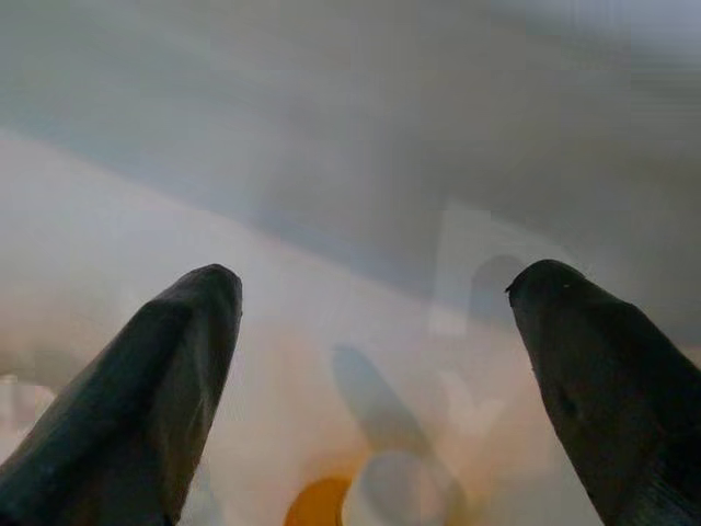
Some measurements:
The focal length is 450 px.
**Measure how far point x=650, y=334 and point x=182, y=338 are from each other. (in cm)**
It's about 7.1 centimeters.

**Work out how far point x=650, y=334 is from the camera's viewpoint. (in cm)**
Approximately 6.8 centimeters.

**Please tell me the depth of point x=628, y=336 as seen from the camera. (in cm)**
About 6.8 centimeters from the camera.

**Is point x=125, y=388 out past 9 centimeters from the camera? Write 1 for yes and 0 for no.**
0

